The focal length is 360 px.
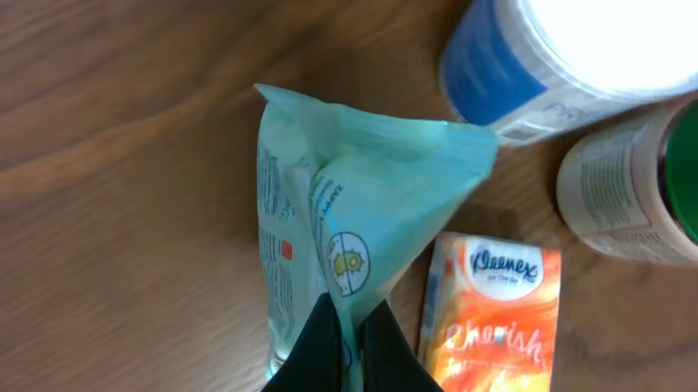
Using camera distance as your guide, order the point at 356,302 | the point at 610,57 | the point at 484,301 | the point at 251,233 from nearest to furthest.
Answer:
the point at 356,302
the point at 610,57
the point at 484,301
the point at 251,233

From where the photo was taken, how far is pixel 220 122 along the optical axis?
0.578ft

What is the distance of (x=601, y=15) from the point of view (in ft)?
0.35

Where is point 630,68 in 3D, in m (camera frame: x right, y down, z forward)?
(0.088, -0.039, 0.108)

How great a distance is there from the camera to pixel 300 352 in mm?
64

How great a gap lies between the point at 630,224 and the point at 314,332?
13.8 centimetres

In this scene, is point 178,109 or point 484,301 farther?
point 178,109

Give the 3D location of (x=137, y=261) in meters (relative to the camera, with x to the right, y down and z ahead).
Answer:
(-0.099, 0.032, 0.167)

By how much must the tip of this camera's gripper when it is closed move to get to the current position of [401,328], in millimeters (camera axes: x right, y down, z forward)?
(27, 30, 77)

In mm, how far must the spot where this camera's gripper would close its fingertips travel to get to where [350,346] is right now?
29

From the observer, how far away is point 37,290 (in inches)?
6.42

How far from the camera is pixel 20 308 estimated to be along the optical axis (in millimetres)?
162

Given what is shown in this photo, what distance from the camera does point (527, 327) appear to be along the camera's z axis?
0.496 feet

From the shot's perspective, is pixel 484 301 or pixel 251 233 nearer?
pixel 484 301

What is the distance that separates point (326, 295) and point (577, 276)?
0.16 metres

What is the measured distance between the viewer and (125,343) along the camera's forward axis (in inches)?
6.42

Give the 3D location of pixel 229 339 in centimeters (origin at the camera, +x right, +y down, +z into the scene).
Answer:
(-5.5, 6.8, 16.6)

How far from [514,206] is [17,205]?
242mm

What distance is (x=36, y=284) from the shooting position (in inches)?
6.43

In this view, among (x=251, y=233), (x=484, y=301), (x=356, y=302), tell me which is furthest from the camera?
(x=251, y=233)

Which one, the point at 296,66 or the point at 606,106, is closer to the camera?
the point at 606,106

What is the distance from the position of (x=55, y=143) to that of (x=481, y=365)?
222mm

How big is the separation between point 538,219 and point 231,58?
0.18m

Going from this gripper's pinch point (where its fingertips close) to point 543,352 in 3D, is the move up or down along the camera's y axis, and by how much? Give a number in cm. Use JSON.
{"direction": "down", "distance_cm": 3.3}

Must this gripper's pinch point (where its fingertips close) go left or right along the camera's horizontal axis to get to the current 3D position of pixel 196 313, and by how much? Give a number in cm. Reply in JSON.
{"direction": "left", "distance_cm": 7.0}

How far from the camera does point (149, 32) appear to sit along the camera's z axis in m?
0.18

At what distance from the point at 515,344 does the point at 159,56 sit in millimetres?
216
